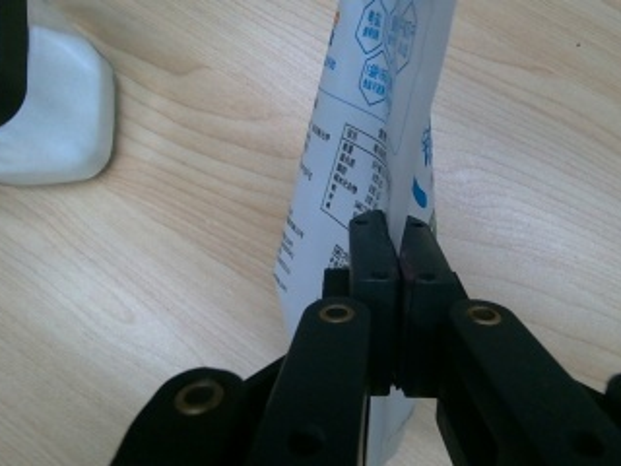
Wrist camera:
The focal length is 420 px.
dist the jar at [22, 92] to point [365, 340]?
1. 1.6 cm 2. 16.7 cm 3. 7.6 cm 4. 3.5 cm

2

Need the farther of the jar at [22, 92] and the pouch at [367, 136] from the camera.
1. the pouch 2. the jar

2

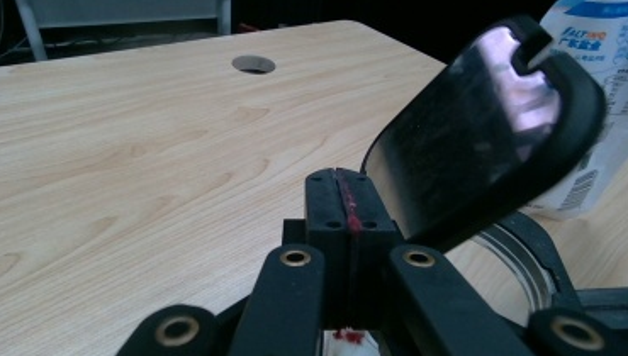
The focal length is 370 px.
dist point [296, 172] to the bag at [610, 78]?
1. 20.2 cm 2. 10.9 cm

1

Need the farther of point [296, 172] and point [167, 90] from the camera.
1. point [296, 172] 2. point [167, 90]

2

